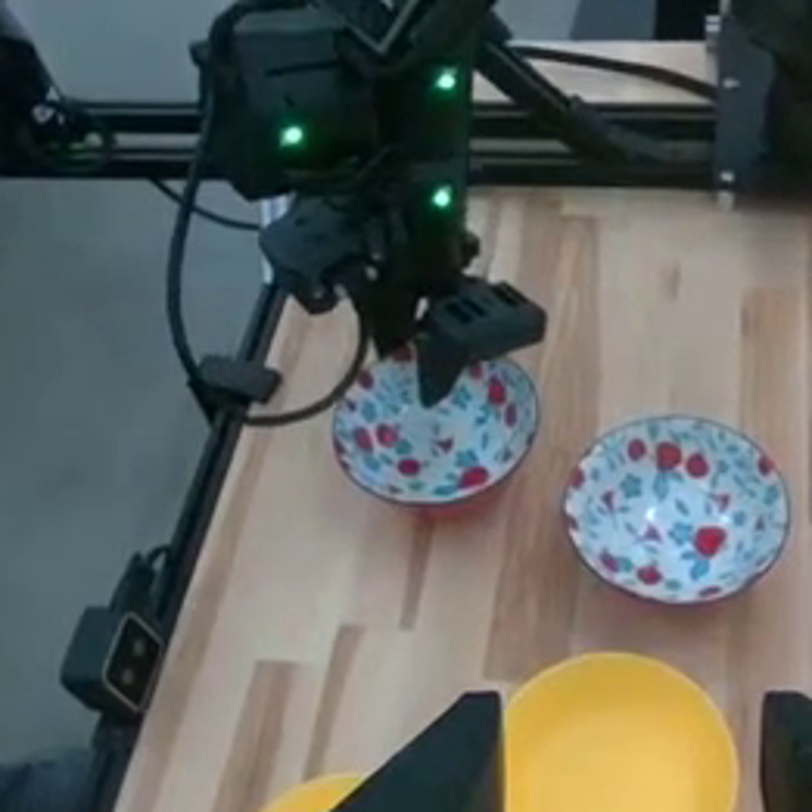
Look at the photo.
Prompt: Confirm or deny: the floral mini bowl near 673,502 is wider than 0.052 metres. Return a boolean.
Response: True

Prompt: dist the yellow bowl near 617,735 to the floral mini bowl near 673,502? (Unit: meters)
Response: The Euclidean distance from the yellow bowl near 617,735 to the floral mini bowl near 673,502 measures 0.144 metres.

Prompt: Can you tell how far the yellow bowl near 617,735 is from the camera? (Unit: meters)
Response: From the lens, the yellow bowl near 617,735 is about 0.529 metres away.

